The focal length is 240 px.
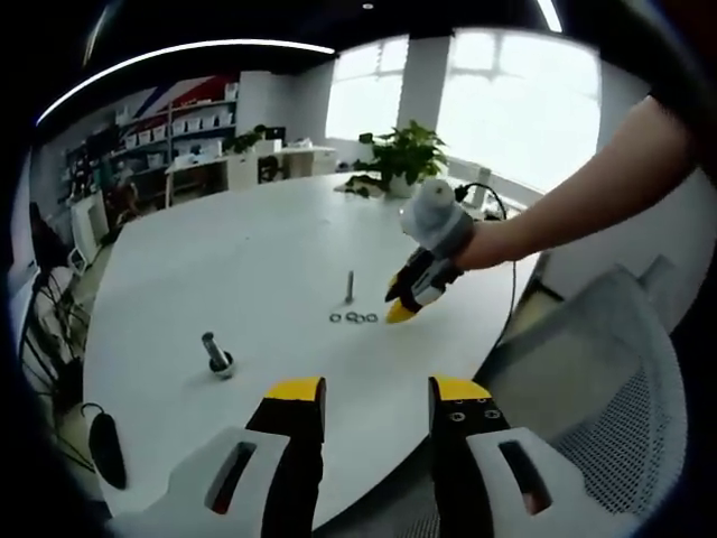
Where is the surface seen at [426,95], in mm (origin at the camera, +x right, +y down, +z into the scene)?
(632, -2148, 2217)

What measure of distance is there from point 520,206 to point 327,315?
1682 mm

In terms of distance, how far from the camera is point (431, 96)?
218.1 centimetres

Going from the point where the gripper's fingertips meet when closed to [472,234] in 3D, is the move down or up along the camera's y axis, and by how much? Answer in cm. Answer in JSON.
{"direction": "up", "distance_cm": 9.8}

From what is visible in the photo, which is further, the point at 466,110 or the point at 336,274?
the point at 466,110

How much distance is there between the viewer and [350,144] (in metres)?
3.438

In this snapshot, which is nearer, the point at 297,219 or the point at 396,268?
the point at 396,268

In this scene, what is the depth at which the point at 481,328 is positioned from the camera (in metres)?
0.386

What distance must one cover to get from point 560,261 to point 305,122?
4866mm

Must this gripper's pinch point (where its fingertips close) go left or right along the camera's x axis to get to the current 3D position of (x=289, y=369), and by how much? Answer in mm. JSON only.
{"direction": "left", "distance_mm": 108}

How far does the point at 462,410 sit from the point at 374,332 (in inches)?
11.38

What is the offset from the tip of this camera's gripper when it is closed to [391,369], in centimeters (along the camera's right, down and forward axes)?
(2.7, 7.9, 18.0)

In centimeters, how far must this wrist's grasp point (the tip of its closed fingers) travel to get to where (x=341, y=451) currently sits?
16.3

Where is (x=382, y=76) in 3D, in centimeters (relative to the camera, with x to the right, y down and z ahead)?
(12.7, -285.3, 255.2)

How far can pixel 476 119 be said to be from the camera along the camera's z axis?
78.65 inches

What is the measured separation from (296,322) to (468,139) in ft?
8.765

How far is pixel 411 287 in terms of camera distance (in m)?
0.317

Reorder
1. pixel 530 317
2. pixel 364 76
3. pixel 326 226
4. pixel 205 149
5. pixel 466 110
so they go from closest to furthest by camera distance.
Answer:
1. pixel 326 226
2. pixel 530 317
3. pixel 466 110
4. pixel 205 149
5. pixel 364 76

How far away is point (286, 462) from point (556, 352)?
34.2 centimetres

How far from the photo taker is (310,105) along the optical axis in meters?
3.690

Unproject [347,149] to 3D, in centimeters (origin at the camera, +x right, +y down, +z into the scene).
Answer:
(-42.6, -204.4, 350.5)

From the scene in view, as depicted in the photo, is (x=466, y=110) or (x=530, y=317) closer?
(x=530, y=317)

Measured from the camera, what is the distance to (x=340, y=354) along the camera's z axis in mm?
315

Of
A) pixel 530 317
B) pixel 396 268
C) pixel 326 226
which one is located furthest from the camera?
pixel 530 317

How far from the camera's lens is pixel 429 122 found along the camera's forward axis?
2358 mm

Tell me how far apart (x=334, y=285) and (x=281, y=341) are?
159 mm

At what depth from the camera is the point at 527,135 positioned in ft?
5.612
